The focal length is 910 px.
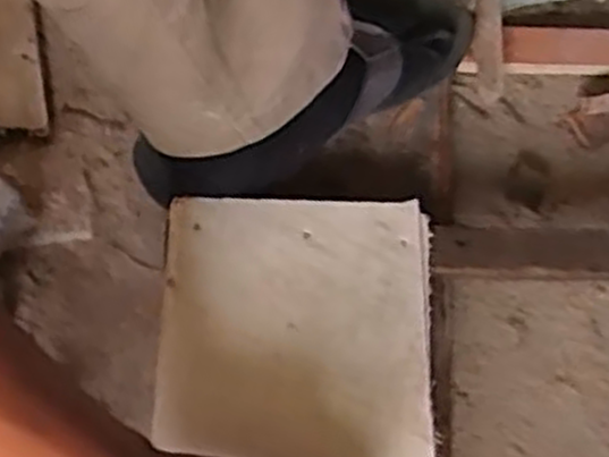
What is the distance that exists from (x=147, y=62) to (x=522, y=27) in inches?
15.49

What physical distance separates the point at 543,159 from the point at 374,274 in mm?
191

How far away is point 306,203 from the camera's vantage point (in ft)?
2.01

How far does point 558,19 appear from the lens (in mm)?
746

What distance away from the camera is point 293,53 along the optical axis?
48.8cm

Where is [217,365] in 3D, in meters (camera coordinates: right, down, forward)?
(-0.055, 0.085, 0.578)

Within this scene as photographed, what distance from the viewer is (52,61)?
72.3 cm

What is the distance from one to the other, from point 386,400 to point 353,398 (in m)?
0.02

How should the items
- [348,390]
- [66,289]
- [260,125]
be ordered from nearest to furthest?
[260,125] → [348,390] → [66,289]

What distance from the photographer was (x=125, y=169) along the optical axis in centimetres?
68.4

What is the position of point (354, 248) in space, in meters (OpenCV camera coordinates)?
(0.033, 0.013, 0.607)

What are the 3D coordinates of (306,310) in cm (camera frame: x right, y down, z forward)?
(0.1, 5.2, 59.2)

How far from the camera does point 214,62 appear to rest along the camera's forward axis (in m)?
0.46

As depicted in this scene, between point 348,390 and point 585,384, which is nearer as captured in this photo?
point 348,390

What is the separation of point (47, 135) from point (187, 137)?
0.21m

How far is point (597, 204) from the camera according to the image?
2.269ft

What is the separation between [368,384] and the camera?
58.2cm

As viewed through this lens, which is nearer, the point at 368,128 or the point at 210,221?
the point at 210,221

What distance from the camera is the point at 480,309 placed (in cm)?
66.8

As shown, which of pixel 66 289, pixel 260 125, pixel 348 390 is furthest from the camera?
pixel 66 289

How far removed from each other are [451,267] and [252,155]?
157 mm

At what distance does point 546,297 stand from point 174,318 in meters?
0.27
